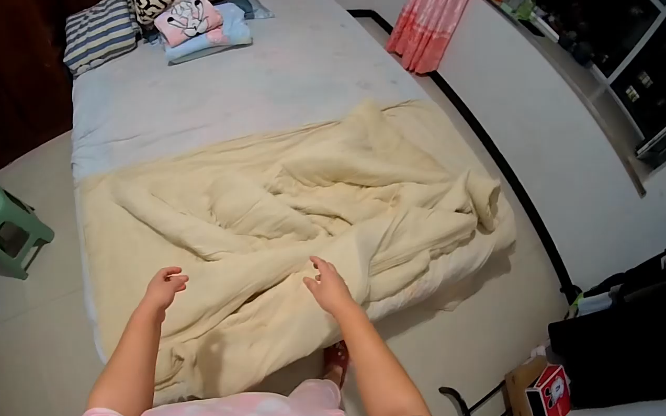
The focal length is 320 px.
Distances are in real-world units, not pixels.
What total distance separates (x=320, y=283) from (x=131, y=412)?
41.6cm

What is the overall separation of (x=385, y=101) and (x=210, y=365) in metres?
1.40

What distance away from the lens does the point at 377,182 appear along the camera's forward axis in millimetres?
1247

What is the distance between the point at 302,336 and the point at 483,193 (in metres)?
0.84

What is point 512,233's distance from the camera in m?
1.38

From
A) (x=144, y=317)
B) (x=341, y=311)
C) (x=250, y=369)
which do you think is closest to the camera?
(x=144, y=317)

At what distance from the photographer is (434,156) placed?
1.39 m

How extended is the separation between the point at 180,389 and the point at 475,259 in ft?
4.08

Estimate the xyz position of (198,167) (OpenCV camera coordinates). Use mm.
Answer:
(-511, -166, 1150)

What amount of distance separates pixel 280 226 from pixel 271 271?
16.8 centimetres

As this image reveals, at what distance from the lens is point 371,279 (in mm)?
1038

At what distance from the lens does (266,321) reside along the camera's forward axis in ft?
2.98

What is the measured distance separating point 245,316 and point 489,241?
41.43 inches

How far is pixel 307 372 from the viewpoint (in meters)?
1.43

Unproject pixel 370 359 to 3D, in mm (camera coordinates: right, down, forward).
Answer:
(63, 238, 469)

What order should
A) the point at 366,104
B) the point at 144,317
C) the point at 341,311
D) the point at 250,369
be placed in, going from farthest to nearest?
the point at 366,104 > the point at 250,369 > the point at 341,311 > the point at 144,317

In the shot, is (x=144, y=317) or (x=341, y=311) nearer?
(x=144, y=317)

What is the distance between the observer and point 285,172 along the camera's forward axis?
1171 mm

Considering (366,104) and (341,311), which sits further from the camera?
(366,104)

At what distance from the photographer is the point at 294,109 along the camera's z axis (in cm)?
142.0

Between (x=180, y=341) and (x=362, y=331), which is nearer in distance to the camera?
(x=362, y=331)

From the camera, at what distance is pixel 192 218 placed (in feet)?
3.37

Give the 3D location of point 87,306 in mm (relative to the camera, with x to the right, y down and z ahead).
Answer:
(-883, 333, 870)
